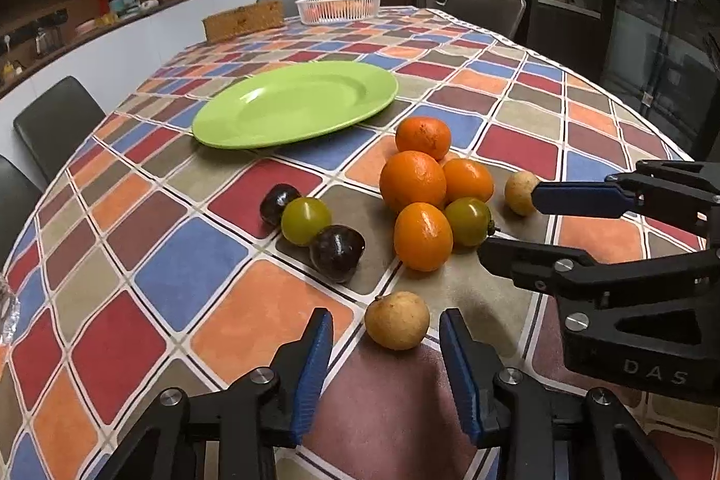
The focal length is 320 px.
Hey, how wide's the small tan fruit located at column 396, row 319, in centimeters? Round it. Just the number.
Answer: 3
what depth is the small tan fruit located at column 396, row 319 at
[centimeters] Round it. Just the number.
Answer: 12
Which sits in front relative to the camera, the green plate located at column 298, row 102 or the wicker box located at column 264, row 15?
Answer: green plate
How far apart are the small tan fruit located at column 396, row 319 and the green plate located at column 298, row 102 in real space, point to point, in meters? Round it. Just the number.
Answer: 0.28
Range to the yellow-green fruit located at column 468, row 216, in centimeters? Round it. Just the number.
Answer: 17
